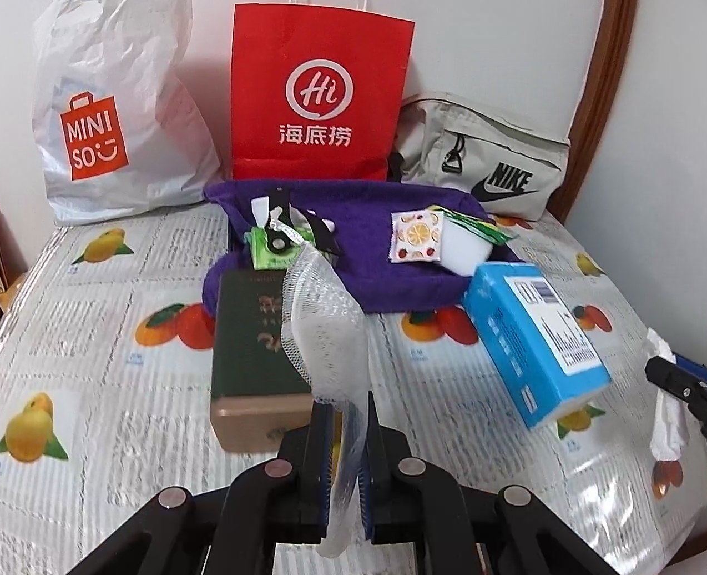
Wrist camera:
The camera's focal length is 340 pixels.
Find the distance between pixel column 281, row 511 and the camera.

6.0 cm.

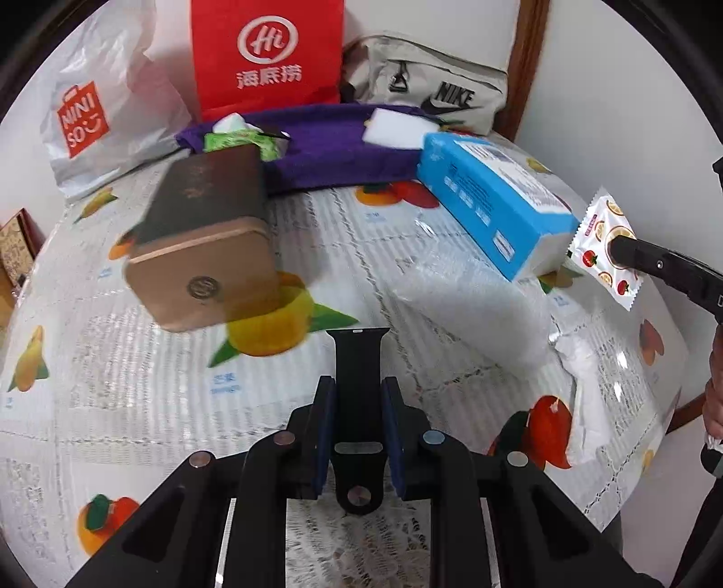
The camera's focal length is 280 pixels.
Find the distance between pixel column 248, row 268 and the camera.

12.9 cm.

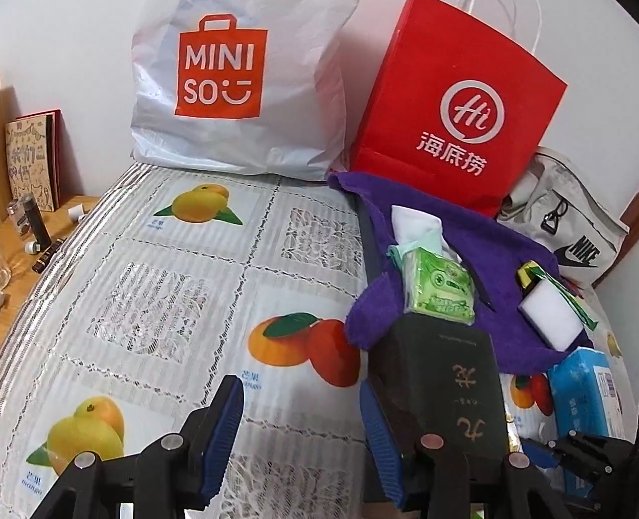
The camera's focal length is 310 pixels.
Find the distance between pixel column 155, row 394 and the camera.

15.6 cm.

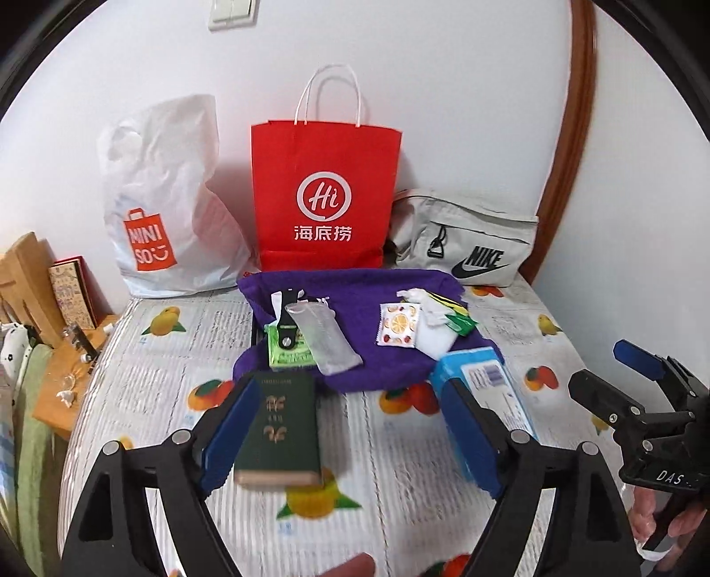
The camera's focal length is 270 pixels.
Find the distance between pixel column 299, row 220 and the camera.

42.7 cm.

